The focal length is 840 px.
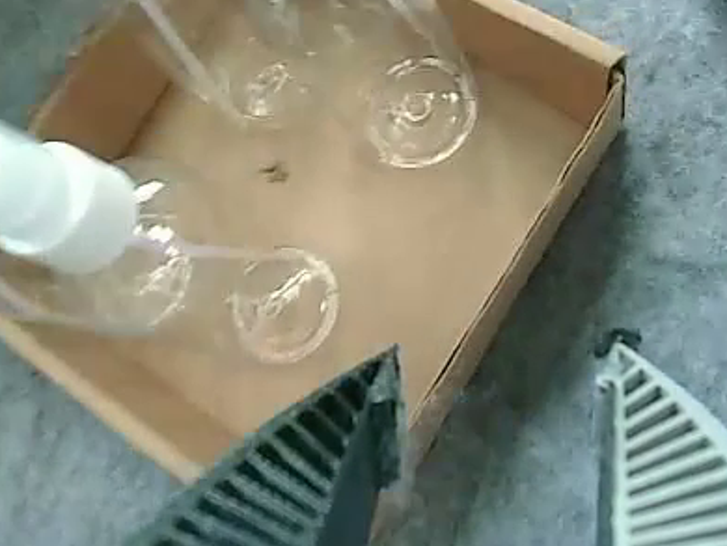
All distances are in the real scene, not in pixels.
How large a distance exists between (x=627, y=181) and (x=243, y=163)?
12.6cm

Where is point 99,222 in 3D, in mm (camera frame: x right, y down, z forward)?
(-51, -10, 167)

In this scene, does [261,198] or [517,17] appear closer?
[517,17]

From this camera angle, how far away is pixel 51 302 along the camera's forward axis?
0.832ft

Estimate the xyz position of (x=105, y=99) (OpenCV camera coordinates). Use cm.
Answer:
(-8.5, -5.7, 28.3)

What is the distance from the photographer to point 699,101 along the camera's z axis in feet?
0.797

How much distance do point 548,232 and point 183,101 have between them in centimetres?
14.1

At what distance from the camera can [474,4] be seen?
233 millimetres

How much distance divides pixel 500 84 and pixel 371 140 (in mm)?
45

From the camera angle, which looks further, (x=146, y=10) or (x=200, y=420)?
(x=200, y=420)

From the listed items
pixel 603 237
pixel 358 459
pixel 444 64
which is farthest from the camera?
pixel 444 64

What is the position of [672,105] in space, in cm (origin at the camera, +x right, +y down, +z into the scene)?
(9.2, -5.0, 24.5)

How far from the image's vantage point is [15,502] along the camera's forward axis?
0.944ft

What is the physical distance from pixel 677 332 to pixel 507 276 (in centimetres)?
5.5

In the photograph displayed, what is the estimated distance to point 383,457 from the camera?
127mm

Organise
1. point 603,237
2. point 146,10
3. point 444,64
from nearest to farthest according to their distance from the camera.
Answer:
1. point 146,10
2. point 603,237
3. point 444,64

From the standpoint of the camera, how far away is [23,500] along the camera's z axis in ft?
0.942

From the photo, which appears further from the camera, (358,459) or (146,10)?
(146,10)

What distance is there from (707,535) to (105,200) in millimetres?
125

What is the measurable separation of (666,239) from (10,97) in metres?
0.245

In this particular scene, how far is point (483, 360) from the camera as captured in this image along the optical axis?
9.77 inches

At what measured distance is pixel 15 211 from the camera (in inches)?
6.03

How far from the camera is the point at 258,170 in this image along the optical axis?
0.284 meters
